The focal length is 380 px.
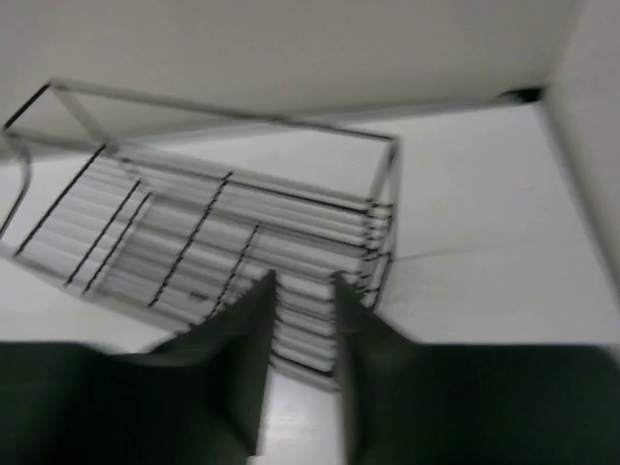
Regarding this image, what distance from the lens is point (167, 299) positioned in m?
0.540

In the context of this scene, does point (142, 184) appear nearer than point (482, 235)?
No

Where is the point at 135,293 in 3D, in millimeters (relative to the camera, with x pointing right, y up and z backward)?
(-269, -93, -553)

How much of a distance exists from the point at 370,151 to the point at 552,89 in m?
0.319

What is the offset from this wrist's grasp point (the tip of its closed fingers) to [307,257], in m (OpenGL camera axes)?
(-0.010, -0.020, -0.389)

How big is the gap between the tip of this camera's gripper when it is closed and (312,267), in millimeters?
381

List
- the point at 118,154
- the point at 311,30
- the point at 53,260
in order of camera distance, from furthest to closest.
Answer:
the point at 118,154
the point at 53,260
the point at 311,30

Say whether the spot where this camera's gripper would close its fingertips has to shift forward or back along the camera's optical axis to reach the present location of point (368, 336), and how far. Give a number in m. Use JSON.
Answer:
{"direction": "back", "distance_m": 0.066}

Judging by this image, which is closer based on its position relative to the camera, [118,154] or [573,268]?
[573,268]

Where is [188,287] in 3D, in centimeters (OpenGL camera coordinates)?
(-18.7, -8.2, -54.4)

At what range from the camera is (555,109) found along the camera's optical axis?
1.954ft

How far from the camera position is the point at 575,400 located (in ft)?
0.101

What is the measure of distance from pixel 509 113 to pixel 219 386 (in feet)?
2.156

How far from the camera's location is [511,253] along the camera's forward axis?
497 millimetres

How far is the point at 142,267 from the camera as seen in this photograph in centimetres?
57.1

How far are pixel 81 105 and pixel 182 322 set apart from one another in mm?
484

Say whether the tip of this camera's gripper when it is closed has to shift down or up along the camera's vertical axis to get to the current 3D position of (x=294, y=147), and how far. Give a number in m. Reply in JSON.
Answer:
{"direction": "up", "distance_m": 0.155}

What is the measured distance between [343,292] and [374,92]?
0.622m

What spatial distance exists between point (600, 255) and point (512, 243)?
10.4cm

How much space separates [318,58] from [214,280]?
0.385 metres

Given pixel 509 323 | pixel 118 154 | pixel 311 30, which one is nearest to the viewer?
pixel 509 323

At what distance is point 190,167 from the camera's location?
2.125 ft

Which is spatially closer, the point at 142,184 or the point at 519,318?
the point at 519,318

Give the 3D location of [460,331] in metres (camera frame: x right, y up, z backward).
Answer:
(0.173, -0.124, -0.462)

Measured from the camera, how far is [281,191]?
59.6cm

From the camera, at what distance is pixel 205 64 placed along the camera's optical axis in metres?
0.626

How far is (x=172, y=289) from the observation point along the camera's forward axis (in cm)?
54.7
